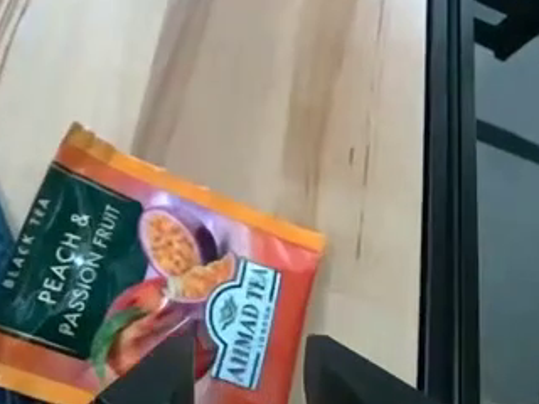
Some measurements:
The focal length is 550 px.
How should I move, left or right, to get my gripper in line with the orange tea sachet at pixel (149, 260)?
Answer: left
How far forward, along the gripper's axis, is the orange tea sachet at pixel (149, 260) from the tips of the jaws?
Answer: ~30 mm
